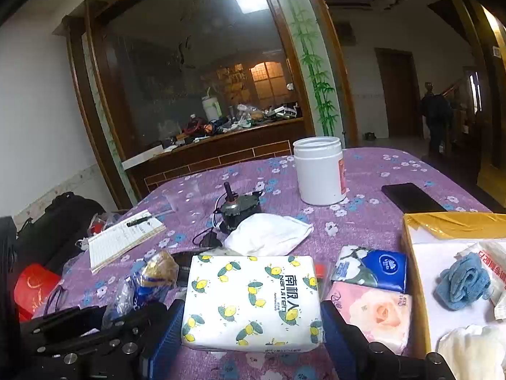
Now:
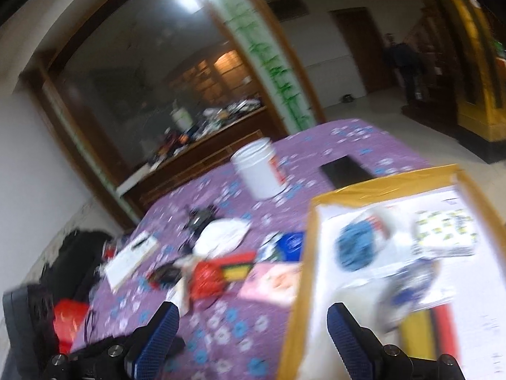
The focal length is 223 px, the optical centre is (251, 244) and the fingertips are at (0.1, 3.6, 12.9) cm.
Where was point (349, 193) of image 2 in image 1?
[441, 220]
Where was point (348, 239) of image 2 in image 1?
[461, 273]
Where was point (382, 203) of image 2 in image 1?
[472, 239]
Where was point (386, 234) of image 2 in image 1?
[497, 274]
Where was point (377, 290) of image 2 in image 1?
[505, 343]
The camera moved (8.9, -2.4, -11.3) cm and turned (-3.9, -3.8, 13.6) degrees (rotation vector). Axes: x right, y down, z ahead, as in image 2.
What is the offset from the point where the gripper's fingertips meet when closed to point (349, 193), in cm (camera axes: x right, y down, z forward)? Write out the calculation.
Match in image 1: (441, 220)
Lens distortion: too large to triangulate
Estimated depth ≈ 29.0 cm
Right of the camera ≈ 13.9 cm
Down from the camera ≈ -7.3 cm
From the fingertips = (right, down, depth) − fingertips = (13.9, -7.3, 29.0) − (0.1, 3.6, 12.9) = (13.8, -10.9, 16.1) cm
Is that point where the fingertips would close? no
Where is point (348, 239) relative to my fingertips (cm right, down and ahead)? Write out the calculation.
Match in image 1: (461, 273)
Lens distortion: too large to triangulate
Estimated depth ≈ 21.3 cm
Right of the camera ≈ 9.9 cm
Down from the camera ≈ -0.6 cm
From the fingertips = (right, down, depth) − fingertips = (9.9, -0.6, 21.3) − (0.1, 3.6, 12.9) = (9.8, -4.2, 8.4) cm
Is that point where the fingertips would close? no
